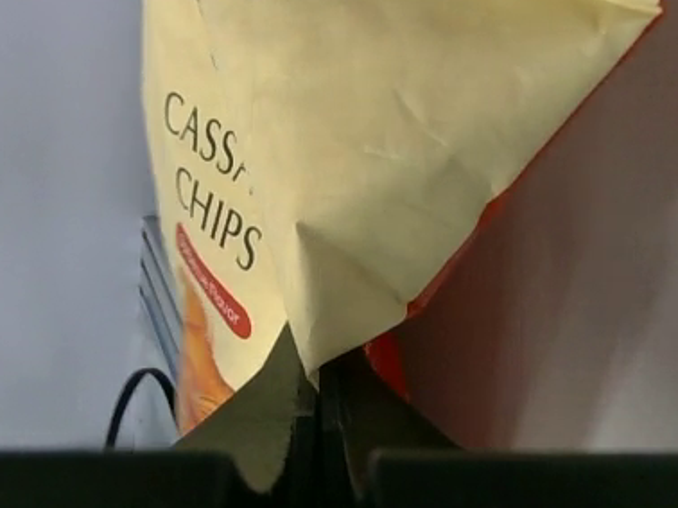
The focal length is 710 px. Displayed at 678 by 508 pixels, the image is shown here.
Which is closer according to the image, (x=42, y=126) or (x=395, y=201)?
(x=395, y=201)

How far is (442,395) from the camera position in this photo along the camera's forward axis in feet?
0.704

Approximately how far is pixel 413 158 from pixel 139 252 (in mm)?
540

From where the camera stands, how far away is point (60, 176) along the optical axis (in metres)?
0.539

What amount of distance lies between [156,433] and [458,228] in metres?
0.481

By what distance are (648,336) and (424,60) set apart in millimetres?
81

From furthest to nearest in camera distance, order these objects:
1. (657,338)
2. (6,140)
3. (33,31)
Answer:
(6,140) → (33,31) → (657,338)

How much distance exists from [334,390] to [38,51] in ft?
1.520

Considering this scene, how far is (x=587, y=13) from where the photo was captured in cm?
9.8

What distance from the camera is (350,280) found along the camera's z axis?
107mm

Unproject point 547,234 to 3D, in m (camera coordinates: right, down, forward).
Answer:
(0.050, -0.005, 0.170)

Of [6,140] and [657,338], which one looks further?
[6,140]

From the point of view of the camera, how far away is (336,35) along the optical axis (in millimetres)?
112

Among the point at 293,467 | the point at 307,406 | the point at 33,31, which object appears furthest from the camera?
the point at 33,31

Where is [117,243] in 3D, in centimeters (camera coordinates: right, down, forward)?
(-18.9, -0.9, 59.4)

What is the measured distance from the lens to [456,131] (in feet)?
0.333

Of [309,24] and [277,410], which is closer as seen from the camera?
[277,410]

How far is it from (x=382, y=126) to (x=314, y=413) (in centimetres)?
4.3

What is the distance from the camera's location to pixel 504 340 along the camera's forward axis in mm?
187

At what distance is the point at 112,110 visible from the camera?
20.82 inches

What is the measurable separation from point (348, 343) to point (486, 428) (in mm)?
103

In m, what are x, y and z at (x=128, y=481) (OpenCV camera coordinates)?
(-0.010, 0.011, 0.033)

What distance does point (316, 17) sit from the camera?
4.50 inches
